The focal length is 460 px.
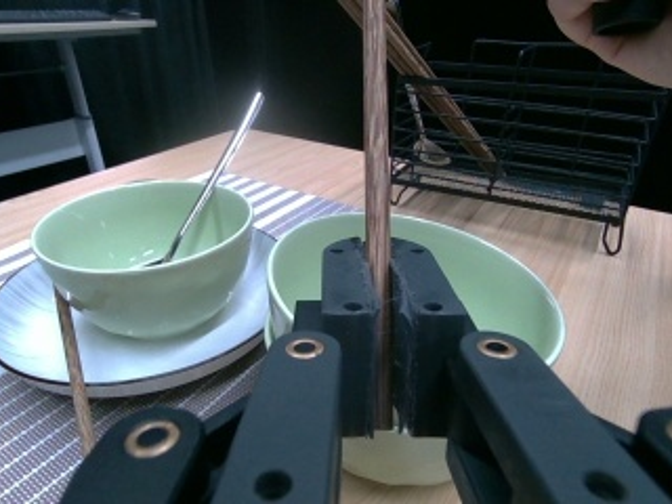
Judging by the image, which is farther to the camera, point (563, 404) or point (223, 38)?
point (223, 38)

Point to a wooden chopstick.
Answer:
(376, 135)

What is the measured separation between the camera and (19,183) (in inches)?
76.76

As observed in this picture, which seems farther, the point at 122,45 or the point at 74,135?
the point at 122,45

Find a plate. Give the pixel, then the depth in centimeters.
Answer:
[108,364], 25.5 centimeters

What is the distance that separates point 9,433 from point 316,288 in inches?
6.60

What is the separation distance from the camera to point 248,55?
1482 mm

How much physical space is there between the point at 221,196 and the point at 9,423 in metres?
0.174

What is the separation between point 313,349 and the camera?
0.072 m

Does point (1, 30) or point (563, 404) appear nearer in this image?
point (563, 404)

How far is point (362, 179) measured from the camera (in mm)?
530

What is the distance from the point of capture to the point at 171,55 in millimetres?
2235

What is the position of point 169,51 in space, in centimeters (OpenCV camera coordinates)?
(-82.2, -98.6, 222.2)

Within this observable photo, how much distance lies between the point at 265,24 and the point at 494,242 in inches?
51.35

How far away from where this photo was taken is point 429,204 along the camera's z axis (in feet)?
1.538

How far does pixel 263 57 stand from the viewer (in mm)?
1488

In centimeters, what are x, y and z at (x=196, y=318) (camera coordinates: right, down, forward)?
(-7.9, 3.8, 25.7)

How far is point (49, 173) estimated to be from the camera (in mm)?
2017

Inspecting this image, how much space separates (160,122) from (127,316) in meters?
2.315
